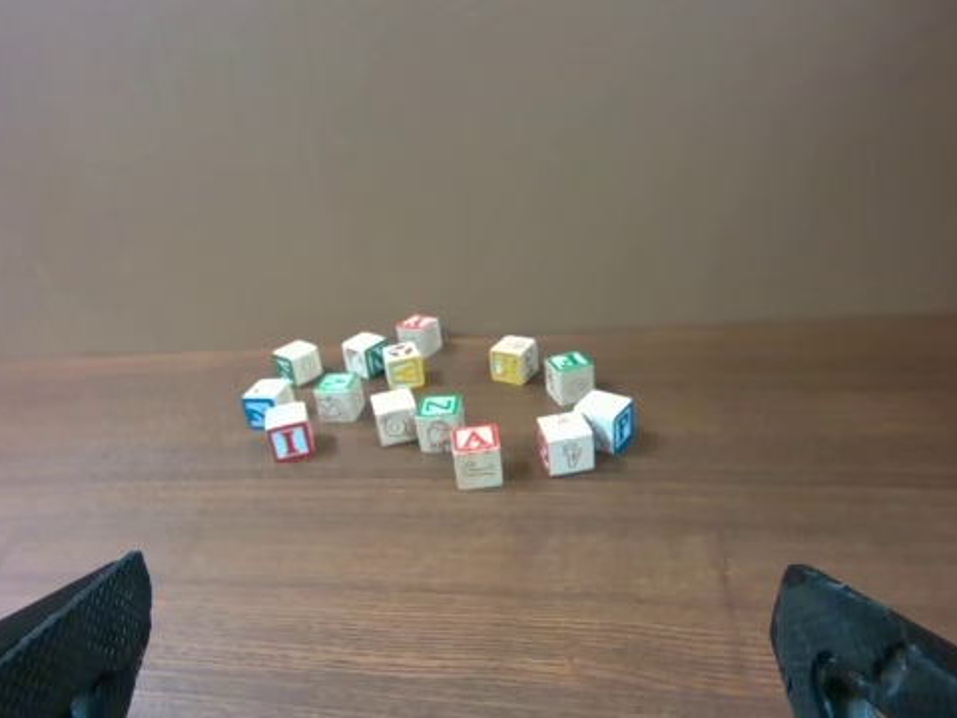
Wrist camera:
If paper is unrolled rightward across the image from beyond both, which of the plain whitish cube seen at 569,451 or the stray cube seen at 391,401 vanishes under it second? -> The plain whitish cube.
Which word wrongly describes where the plain whitish cube seen at 569,451 is relative to the stray cube seen at 391,401, right or left? -> Left.
